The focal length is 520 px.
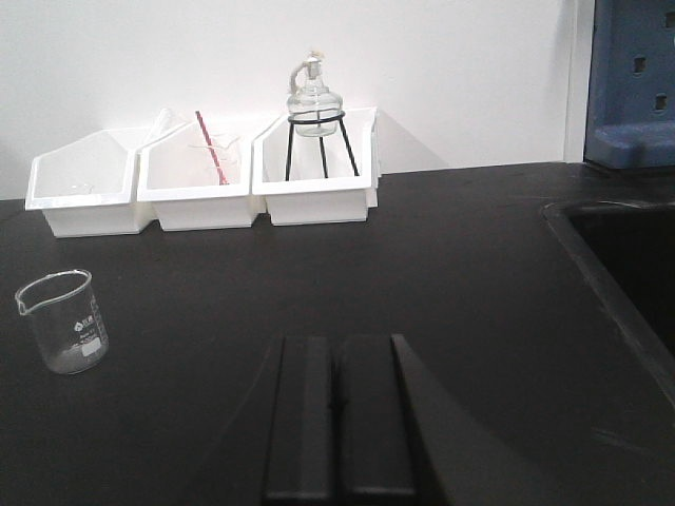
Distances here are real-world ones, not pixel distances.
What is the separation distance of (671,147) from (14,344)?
0.804 m

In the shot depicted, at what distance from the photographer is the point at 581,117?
794mm

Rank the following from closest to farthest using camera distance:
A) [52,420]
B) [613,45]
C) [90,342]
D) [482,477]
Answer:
1. [482,477]
2. [52,420]
3. [90,342]
4. [613,45]

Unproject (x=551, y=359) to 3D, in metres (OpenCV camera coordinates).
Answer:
(0.163, 0.095, 0.402)

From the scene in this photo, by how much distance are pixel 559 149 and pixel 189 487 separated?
86.2 centimetres

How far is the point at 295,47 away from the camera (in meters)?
0.810

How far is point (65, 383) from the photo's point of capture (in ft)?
1.427

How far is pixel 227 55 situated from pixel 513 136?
18.54 inches

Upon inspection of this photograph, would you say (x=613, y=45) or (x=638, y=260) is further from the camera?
(x=613, y=45)

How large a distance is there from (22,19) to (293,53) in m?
0.442

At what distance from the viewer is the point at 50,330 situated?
1.375 ft

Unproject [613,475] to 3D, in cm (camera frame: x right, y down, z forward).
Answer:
(15.9, 13.8, 30.3)

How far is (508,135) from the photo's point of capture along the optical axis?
831mm

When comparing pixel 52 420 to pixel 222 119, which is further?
pixel 222 119

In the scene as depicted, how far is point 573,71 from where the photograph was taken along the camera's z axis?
30.44 inches

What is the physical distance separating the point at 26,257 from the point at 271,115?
1.358ft

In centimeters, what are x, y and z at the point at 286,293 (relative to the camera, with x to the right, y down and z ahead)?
(-5.3, 5.9, 53.5)

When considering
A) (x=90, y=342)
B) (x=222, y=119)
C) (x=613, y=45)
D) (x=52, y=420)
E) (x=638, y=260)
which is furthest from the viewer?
(x=222, y=119)

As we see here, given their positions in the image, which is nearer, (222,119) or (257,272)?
(257,272)

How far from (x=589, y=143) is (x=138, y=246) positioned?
67.1 centimetres

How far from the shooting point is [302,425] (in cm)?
8.4

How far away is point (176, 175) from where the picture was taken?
2.490 ft

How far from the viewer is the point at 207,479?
72mm
